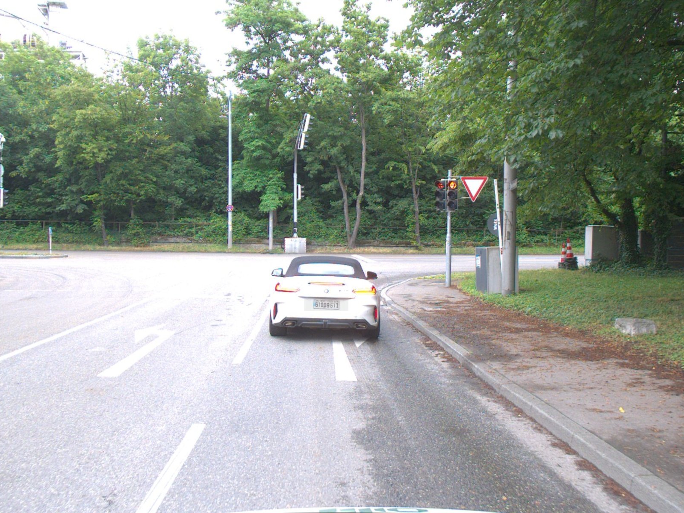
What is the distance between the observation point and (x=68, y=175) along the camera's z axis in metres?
44.8

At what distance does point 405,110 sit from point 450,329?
112ft

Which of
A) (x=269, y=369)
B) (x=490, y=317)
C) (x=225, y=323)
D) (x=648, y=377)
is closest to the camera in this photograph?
(x=648, y=377)

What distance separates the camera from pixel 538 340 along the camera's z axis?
10.4 meters

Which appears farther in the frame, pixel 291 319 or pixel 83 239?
pixel 83 239

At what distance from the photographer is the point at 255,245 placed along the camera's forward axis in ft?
154

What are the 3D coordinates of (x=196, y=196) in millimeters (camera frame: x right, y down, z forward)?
(-10396, -4085, 49202)

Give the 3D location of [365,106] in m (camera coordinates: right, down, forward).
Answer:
(1.51, -9.18, 44.35)

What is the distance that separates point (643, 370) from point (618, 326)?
307 cm

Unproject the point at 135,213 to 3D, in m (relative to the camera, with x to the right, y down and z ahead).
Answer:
(-14.16, -2.83, 47.26)

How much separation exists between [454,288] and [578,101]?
9.57m

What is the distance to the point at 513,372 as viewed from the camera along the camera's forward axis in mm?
7886

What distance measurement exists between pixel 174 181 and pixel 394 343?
37.5 m

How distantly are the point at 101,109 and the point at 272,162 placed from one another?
38.0ft

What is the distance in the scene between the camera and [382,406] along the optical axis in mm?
6619

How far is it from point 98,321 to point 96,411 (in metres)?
6.74

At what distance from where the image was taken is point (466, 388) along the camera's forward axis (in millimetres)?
7495

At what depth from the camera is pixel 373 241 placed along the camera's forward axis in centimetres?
4732

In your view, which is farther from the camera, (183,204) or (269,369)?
(183,204)

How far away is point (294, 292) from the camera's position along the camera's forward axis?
11.0m

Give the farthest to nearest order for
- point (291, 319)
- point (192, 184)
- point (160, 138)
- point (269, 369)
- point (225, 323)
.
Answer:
1. point (192, 184)
2. point (160, 138)
3. point (225, 323)
4. point (291, 319)
5. point (269, 369)

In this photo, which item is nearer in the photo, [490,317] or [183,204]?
[490,317]

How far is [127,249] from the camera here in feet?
148
